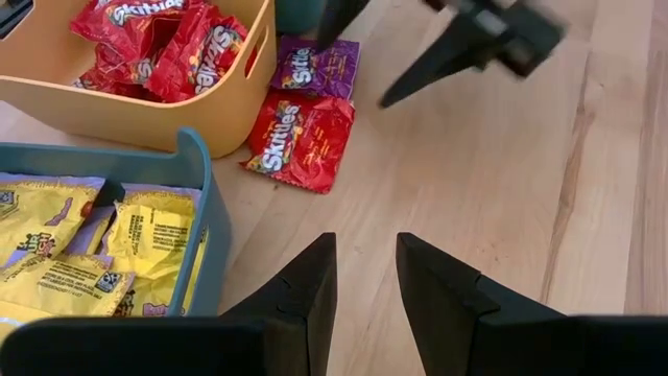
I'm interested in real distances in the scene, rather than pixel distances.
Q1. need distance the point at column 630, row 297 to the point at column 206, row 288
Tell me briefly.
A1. Around 25.5 cm.

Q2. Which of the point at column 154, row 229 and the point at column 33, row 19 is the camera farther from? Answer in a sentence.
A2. The point at column 33, row 19 is deeper.

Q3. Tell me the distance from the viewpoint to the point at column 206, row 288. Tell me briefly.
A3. 18.6 cm or so.

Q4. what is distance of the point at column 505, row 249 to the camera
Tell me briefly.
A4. 22.2 cm.

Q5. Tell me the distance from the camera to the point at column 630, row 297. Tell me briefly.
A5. Roughly 20.6 cm from the viewpoint.

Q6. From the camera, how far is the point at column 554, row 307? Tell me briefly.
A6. About 20.5 cm.

